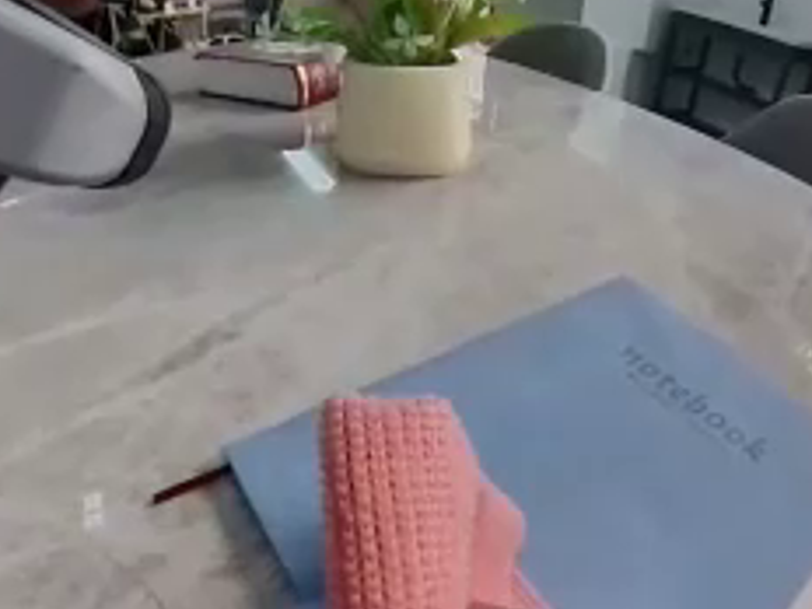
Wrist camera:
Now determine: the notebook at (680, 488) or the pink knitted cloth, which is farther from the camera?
the notebook
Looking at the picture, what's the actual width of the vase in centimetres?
~9.6 centimeters
